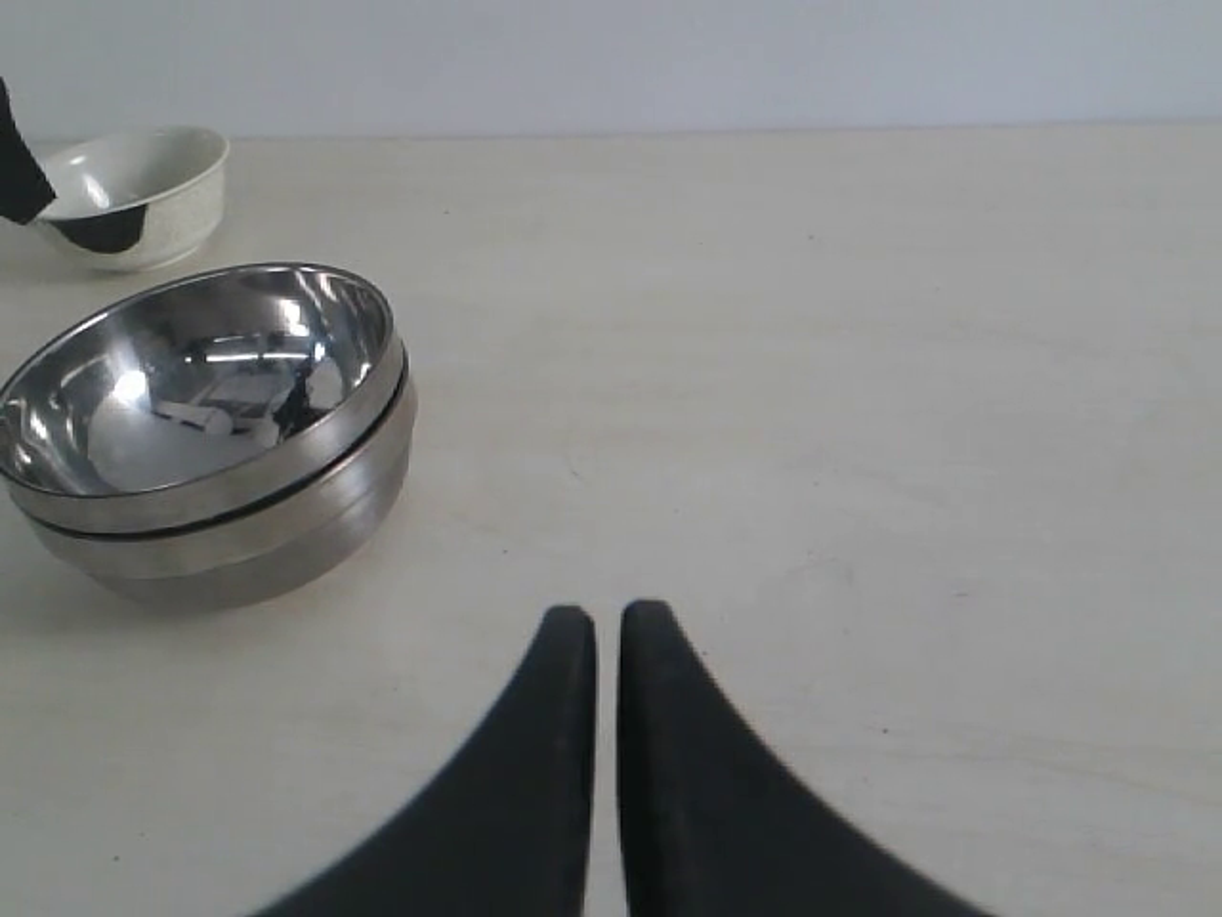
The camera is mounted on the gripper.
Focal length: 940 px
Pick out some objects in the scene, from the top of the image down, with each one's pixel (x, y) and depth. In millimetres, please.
white bowl: [132, 201], 589 mm
shiny metal bowl: [193, 400], 376 mm
shiny metal bowl: [272, 549], 318 mm

